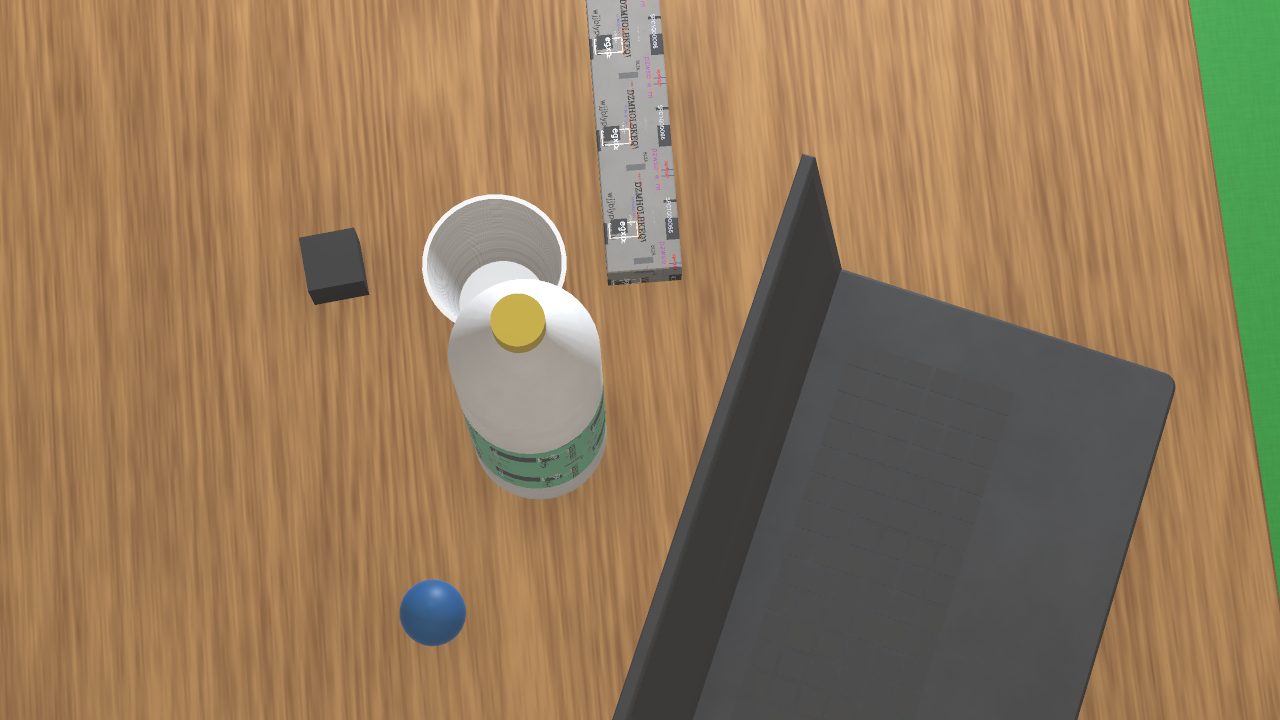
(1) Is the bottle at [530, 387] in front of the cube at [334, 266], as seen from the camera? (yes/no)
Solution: Yes.
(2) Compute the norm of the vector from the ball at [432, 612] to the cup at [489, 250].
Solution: 0.25 m.
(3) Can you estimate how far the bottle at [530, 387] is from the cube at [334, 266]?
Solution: 0.30 m.
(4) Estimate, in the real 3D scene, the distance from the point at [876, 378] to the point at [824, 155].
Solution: 0.16 m.
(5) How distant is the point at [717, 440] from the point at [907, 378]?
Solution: 0.26 m.
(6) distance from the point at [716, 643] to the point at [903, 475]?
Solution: 0.17 m.
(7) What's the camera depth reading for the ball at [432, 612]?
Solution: 1.69 m.
